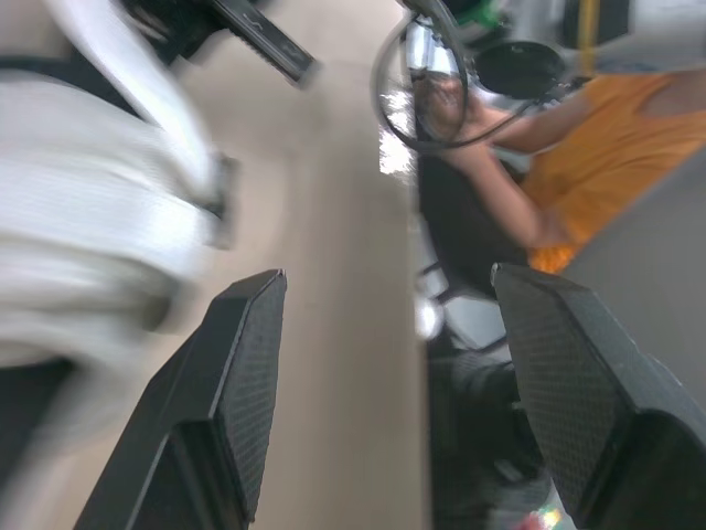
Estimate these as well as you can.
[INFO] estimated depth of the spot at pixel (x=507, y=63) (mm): 304
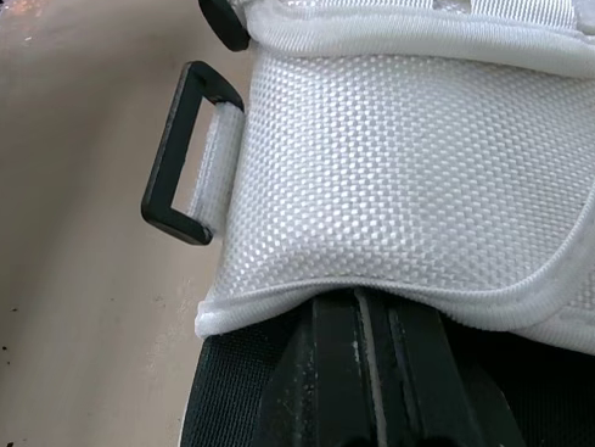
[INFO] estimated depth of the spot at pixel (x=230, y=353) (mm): 91
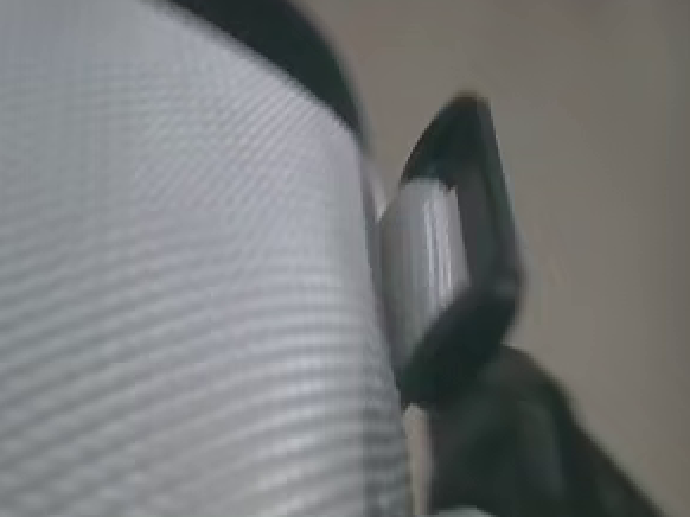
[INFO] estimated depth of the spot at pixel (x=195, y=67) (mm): 89
